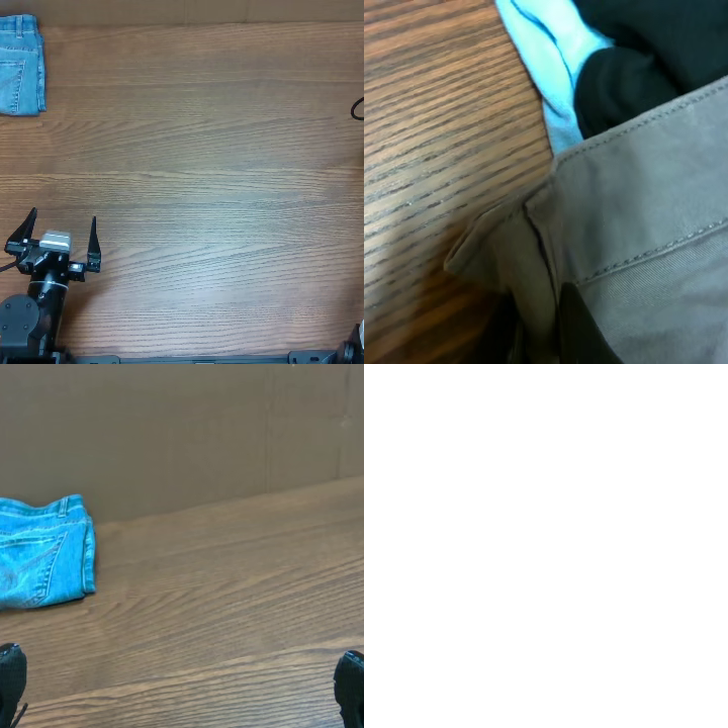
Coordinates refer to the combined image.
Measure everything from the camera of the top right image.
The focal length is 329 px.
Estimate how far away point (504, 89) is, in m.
0.116
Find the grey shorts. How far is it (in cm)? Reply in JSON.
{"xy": [705, 203], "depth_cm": 11.3}
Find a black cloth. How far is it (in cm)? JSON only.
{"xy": [674, 41], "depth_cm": 11.1}
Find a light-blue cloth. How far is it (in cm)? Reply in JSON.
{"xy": [548, 51], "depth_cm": 11.5}
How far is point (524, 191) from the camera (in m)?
0.110
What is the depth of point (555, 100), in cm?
11.3
